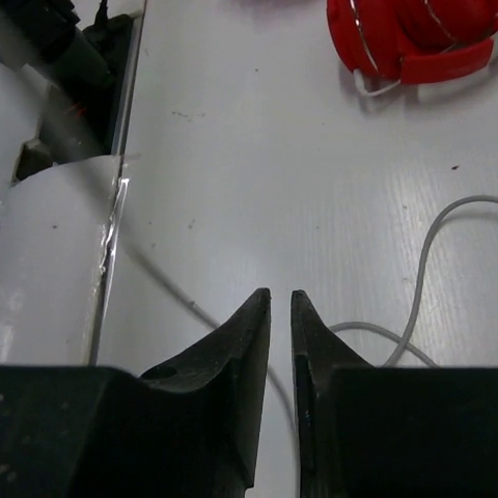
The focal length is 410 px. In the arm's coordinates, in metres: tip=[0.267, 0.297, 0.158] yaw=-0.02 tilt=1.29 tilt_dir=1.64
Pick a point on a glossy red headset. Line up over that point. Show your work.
Glossy red headset: pixel (412, 42)
Spot straight below the gripper: (346, 353)
Error right in the image ≈ 0.068 m
Error up in the image ≈ 0.218 m
Image right, in the arm's axes = (cos(yaw), sin(yaw)) = (cos(-0.02), sin(-0.02)) = (1.000, -0.020)
Image up, in the arm's axes = (-sin(yaw), cos(yaw)) = (0.020, 1.000)
Move = error right · image right + error up · image up = 0.068 · (1.000, -0.020) + 0.218 · (0.020, 1.000) = (0.072, 0.217) m
New position = tip + move = (0.267, 0.297) + (0.072, 0.217) = (0.339, 0.514) m
Distance to move = √(0.072² + 0.217²) = 0.229 m
Lined up already (within 0.02 m)? 0.229 ≥ 0.02, so no
